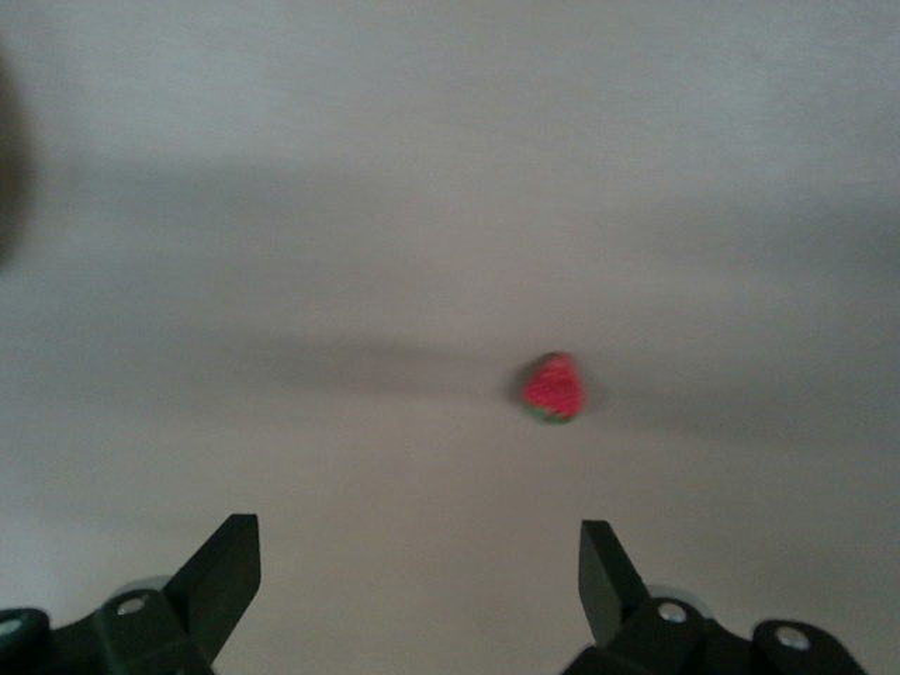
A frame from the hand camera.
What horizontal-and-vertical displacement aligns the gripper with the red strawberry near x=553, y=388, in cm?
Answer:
6.3 cm to the right / 2.7 cm up
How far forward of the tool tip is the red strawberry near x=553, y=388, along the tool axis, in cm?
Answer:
12.9 cm
